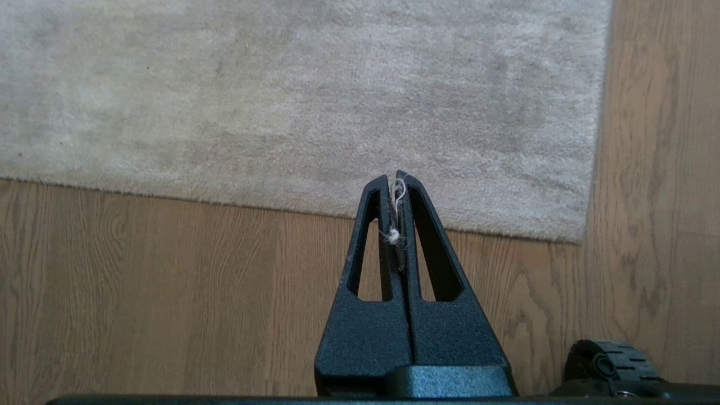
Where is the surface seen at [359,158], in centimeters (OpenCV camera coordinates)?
(0.0, -8.2, 59.2)

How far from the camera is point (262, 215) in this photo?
1.992 ft

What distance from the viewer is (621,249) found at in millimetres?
579

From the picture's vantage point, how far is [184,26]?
0.610m

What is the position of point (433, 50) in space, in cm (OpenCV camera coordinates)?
(12.2, -25.8, 58.9)

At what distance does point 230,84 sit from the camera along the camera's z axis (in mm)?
605

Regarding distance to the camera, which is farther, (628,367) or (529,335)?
(529,335)

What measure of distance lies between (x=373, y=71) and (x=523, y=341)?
499mm

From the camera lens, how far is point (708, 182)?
1.883ft

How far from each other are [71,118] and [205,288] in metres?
0.371

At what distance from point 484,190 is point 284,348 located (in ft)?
1.358

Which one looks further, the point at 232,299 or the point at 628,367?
the point at 232,299

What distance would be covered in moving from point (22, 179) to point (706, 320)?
45.27 inches

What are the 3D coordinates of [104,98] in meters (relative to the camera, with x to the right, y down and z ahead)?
(-0.432, -0.189, 0.615)

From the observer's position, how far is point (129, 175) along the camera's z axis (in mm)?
612

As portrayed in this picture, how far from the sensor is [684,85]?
1.900ft

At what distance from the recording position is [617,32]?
58.5cm

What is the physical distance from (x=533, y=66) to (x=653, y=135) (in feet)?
0.732

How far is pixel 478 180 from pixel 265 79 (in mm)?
385

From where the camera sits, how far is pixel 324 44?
1.962ft
